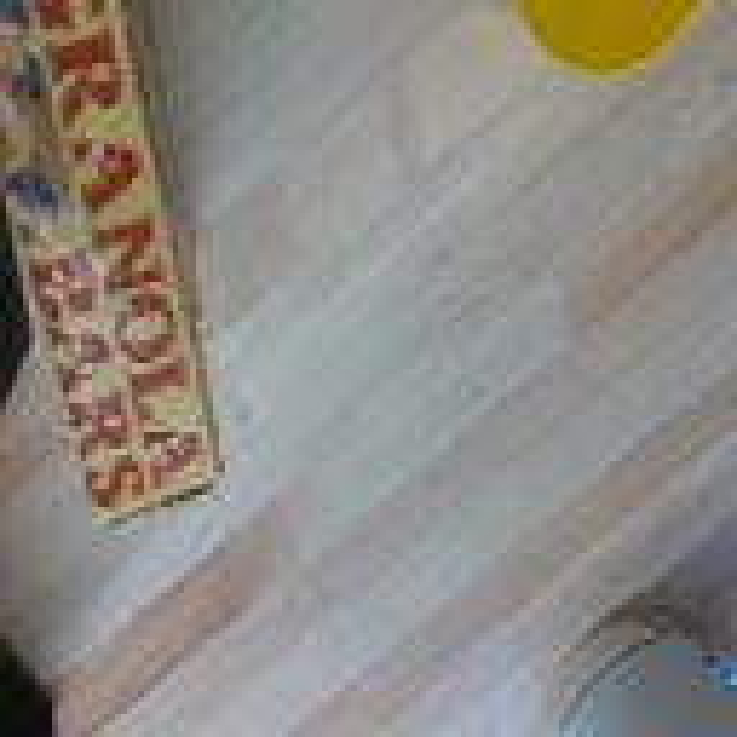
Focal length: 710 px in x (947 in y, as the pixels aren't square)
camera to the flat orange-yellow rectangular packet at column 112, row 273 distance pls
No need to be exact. approximately 18 cm
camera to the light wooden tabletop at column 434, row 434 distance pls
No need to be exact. approximately 38 cm
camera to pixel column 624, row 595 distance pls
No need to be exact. approximately 46 cm
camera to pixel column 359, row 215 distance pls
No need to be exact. approximately 33 cm
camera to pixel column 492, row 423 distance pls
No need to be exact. approximately 39 cm
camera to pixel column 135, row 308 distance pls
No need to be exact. approximately 18 cm
